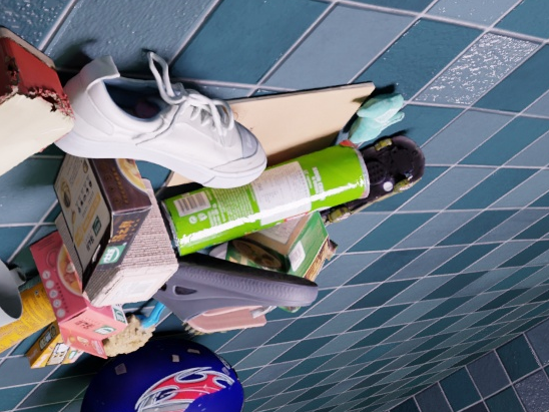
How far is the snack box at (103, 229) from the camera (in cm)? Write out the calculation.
Edges: (85, 158), (85, 289)
Physical size ~ 12.5 cm
Size in the image = 289 - 158 = 131 px
Focal length ~ 920 px
Depth = focal length * physical size / size in the image = 920 * 12.5 / 131 = 87.8 cm
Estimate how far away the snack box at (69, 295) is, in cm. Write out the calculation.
Edges: (31, 244), (107, 338)
Physical size ~ 14.0 cm
Size in the image = sqrt((107 - 31)**2 + (338 - 244)**2) = 121 px
Depth = focal length * physical size / size in the image = 920 * 14.0 / 121 = 106.4 cm
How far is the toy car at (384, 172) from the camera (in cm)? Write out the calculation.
Edges: (323, 214), (425, 166)
Physical size ~ 14.1 cm
Size in the image = sqrt((425 - 323)**2 + (214 - 166)**2) = 113 px
Depth = focal length * physical size / size in the image = 920 * 14.1 / 113 = 114.8 cm
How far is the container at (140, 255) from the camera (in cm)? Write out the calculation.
Edges: (65, 210), (100, 307)
Physical size ~ 11.1 cm
Size in the image = sqrt((100 - 65)**2 + (307 - 210)**2) = 103 px
Depth = focal length * physical size / size in the image = 920 * 11.1 / 103 = 99.1 cm
